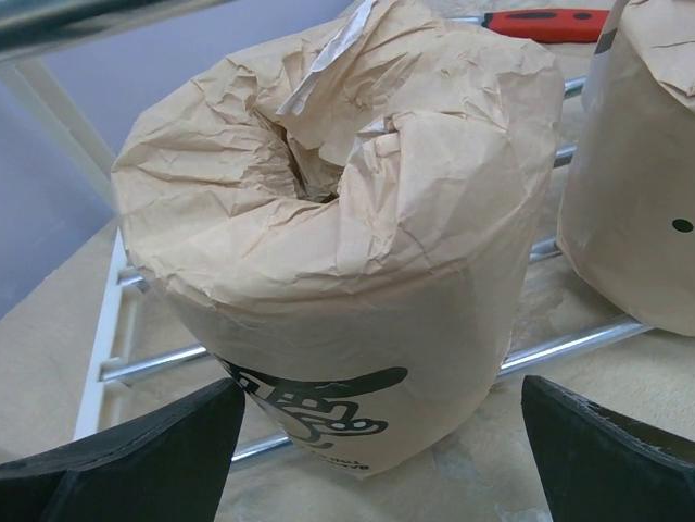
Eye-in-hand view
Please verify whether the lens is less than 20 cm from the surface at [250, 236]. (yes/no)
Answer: yes
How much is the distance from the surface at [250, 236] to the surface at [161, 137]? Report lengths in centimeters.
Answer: 4 cm
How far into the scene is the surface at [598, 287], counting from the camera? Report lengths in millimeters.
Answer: 190 mm
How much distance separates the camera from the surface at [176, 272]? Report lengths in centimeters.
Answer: 9 cm
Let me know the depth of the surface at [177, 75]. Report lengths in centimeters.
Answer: 40 cm
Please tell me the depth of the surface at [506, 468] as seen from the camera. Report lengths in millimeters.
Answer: 187 mm
